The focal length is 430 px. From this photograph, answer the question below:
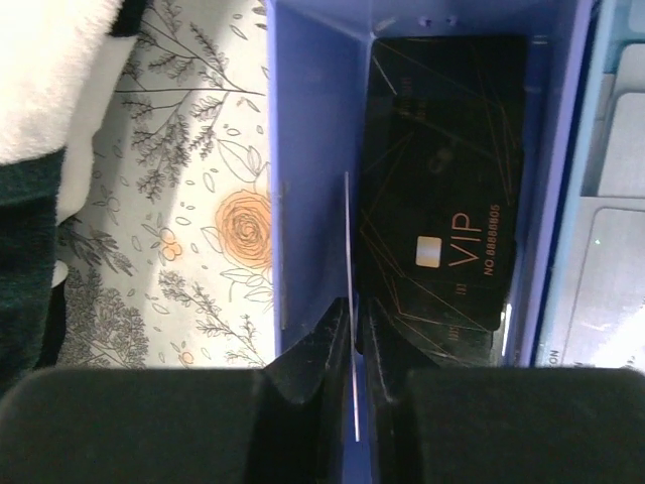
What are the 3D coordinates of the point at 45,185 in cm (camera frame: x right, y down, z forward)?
(-8.6, -1.8, 14.3)

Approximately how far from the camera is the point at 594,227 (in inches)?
5.60

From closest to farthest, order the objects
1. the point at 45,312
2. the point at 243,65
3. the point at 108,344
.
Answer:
the point at 45,312
the point at 243,65
the point at 108,344

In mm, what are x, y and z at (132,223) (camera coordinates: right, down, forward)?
(-103, -10, 246)

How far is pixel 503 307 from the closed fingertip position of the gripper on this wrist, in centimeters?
5.3

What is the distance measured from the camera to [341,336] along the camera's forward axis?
105mm

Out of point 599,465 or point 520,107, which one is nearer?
point 599,465

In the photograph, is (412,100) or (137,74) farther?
(137,74)

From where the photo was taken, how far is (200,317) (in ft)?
0.803

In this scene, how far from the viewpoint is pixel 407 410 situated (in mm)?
35

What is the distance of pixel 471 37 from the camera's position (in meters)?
0.142

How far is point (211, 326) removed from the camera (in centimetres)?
24.3

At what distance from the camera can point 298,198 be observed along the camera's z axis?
13.0cm

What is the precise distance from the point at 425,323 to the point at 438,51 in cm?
9.8

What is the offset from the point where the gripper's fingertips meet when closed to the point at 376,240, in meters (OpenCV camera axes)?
(0.008, -0.021, 0.017)

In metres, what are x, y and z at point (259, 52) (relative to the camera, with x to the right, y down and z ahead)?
(-0.027, -0.081, 0.189)

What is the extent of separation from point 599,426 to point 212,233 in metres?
0.211

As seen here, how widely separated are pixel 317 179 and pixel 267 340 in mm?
119

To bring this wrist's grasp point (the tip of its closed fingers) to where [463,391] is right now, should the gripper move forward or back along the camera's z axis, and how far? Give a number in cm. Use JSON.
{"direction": "back", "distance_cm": 11.7}

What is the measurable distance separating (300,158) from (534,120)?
8.1cm

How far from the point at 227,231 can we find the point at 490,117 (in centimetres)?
13.6

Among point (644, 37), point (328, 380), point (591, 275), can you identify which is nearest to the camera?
point (328, 380)

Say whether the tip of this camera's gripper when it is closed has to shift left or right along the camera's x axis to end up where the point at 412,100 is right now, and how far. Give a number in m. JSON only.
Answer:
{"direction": "right", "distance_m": 0.019}

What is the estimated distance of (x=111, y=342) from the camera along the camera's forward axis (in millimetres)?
281

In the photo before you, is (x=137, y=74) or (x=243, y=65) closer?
(x=243, y=65)

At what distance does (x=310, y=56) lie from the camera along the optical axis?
0.126m

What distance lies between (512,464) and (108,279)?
0.903 feet
